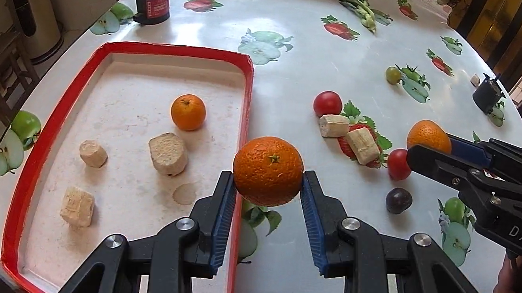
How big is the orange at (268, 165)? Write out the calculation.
Real span ~ 3.5 cm
Edges: (268, 136), (268, 206)
Span in the image = 206 - 136 = 70 px
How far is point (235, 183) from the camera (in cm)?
11.5
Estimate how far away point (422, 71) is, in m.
0.402
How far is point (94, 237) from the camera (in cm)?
14.7
